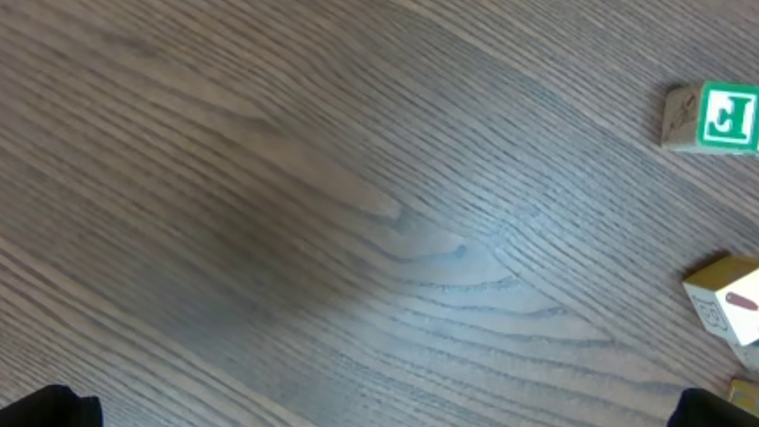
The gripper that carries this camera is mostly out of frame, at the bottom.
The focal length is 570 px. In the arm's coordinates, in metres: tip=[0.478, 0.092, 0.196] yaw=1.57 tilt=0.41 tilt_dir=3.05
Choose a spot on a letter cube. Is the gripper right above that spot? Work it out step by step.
Letter cube: at (737, 290)
Where the gripper would land: (344, 267)
Error right in the image ≈ 0.186 m
Error up in the image ≈ -0.006 m
Image right, in the arm's axes = (cos(yaw), sin(yaw)) = (cos(1.57), sin(1.57)) = (0.001, 1.000)
Image up, in the arm's axes = (-sin(yaw), cos(yaw)) = (-1.000, 0.001)
Move = error right · image right + error up · image up = 0.186 · (0.001, 1.000) + (-0.006) · (-1.000, 0.001) = (0.006, 0.186) m
New position = tip + move = (0.478, 0.092) + (0.006, 0.186) = (0.484, 0.278) m
Length of the move = √(0.006² + 0.186²) = 0.186 m
Lined up (within 0.02 m)? 0.186 ≥ 0.02, so no
